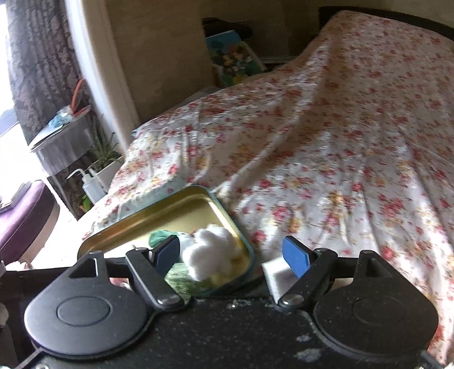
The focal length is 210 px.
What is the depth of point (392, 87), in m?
0.536
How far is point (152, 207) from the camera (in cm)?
39.2
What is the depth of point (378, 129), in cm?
46.8
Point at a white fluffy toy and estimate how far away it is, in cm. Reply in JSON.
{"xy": [213, 250], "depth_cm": 27.9}
